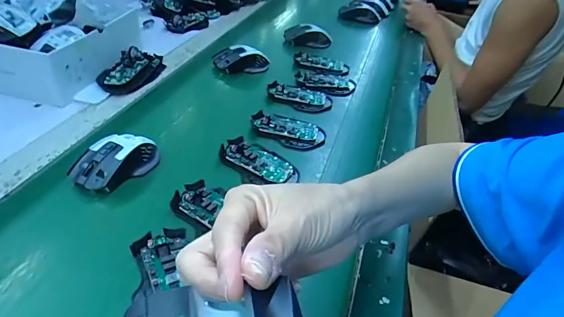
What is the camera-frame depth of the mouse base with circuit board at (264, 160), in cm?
52.2
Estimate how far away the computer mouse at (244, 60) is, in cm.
75.9
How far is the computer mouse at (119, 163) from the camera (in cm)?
48.1
